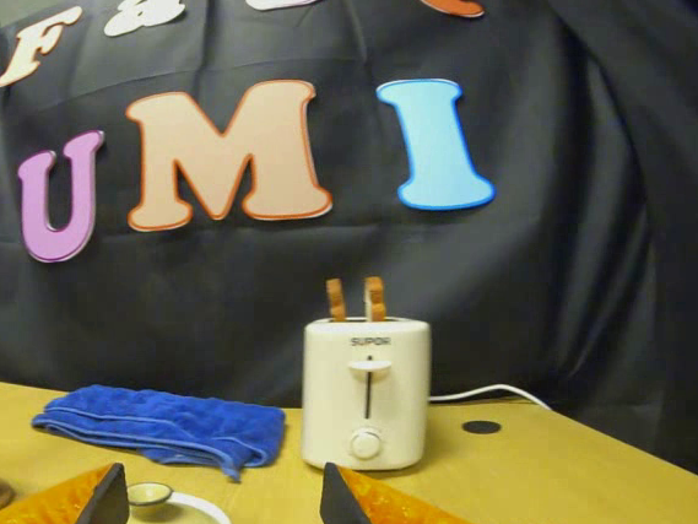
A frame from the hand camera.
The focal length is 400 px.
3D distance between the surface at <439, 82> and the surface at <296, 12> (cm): 38.5
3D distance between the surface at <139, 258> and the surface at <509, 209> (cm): 67.4
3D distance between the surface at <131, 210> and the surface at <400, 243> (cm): 50.2
